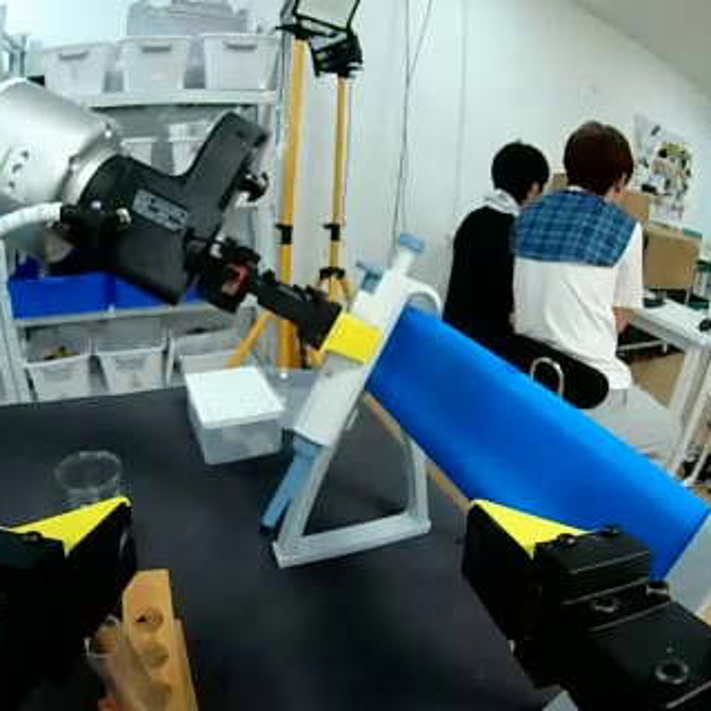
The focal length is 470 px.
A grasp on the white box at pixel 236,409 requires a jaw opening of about 10.8 centimetres.
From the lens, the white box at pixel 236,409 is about 56.5 centimetres away.
